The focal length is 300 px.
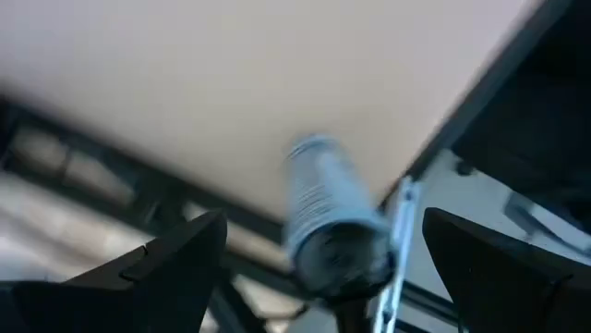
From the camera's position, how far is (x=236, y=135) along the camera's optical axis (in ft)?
0.95

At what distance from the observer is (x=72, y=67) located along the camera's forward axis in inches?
8.85

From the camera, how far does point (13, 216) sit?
0.759ft

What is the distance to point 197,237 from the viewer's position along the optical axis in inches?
3.20

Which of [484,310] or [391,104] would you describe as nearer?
[484,310]

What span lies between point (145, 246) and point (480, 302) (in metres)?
0.09

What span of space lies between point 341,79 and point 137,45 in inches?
6.78

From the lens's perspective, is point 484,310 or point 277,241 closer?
point 484,310

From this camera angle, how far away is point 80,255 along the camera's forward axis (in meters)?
0.26

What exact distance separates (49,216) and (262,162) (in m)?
0.18

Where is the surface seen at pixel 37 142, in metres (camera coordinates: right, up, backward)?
(-0.206, 0.021, -0.234)

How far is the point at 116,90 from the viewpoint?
24.0 centimetres

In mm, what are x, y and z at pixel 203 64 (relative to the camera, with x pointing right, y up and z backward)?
(-81, 90, -255)

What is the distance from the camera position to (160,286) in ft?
0.21

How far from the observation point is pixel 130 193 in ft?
0.88

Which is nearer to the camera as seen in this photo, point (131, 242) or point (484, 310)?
point (484, 310)

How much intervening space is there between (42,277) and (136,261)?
275mm

